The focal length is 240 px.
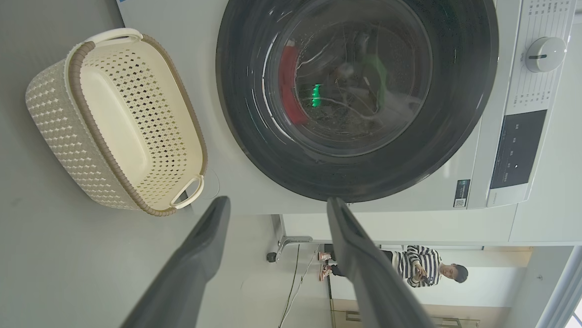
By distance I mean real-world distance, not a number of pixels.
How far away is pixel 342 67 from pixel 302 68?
0.261 feet

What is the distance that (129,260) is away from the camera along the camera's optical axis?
49.8cm

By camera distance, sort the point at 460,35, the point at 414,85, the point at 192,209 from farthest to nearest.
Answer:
the point at 192,209 > the point at 414,85 > the point at 460,35

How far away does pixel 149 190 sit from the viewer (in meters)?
0.501

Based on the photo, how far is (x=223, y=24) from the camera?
16.88 inches

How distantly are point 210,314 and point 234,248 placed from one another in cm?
28.3

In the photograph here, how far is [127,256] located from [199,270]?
1.827 feet

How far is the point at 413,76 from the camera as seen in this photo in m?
0.465

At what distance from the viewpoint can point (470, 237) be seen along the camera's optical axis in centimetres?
113.3

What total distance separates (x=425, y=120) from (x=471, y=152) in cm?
12.5

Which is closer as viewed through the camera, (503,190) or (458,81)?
(458,81)

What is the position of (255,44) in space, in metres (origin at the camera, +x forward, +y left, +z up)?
(0.464, 0.067, 0.221)

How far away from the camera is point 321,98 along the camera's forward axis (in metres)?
0.533

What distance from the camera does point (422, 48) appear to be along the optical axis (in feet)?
1.449

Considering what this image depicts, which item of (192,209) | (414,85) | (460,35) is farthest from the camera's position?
(192,209)

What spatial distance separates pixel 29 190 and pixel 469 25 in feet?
2.390

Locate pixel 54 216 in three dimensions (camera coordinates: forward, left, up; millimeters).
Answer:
(369, 389, -86)

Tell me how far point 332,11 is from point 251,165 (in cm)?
34.0

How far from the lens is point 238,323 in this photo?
0.954 metres

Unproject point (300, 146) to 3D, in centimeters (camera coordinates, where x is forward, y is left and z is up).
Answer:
(53.5, -2.0, 3.7)

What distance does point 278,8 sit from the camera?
0.444 metres

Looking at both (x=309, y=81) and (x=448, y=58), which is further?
(x=309, y=81)

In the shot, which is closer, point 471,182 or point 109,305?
point 109,305
